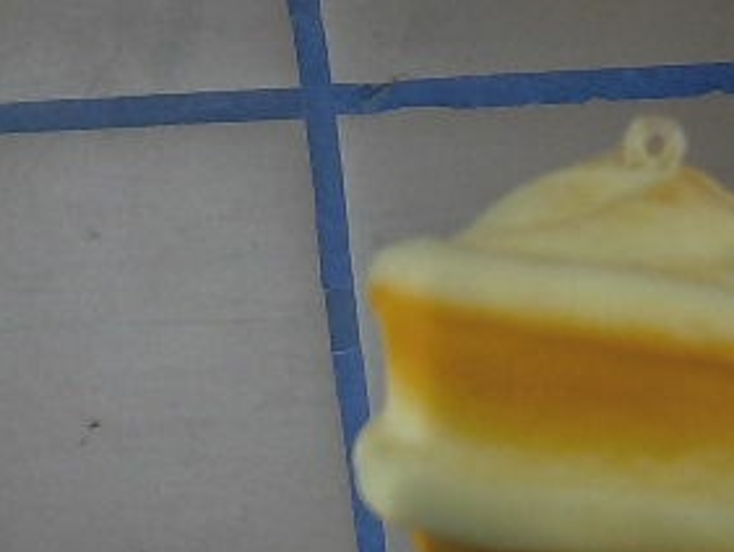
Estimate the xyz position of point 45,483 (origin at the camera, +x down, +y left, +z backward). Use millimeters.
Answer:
(73, 113, -453)

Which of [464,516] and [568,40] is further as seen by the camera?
[568,40]

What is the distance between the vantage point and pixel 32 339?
0.43 metres

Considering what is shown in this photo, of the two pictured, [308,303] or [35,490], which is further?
[35,490]

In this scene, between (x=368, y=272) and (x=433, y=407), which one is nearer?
(x=433, y=407)

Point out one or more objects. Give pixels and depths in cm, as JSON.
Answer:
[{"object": "bread", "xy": [633, 459], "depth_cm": 10.7}]

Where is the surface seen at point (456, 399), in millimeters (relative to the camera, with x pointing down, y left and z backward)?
(11, -8, -110)

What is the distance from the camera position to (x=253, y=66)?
38.1 cm

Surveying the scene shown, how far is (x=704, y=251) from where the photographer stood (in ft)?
0.37

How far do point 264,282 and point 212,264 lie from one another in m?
0.02

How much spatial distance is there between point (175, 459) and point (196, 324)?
5.3 centimetres

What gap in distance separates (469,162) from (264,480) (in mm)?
138

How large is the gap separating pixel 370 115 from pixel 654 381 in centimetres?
28.0

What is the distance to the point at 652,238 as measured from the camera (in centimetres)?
11.2

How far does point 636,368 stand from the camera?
0.346ft

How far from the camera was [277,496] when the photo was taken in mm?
434

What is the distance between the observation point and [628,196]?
0.12m

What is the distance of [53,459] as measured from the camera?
1.473ft
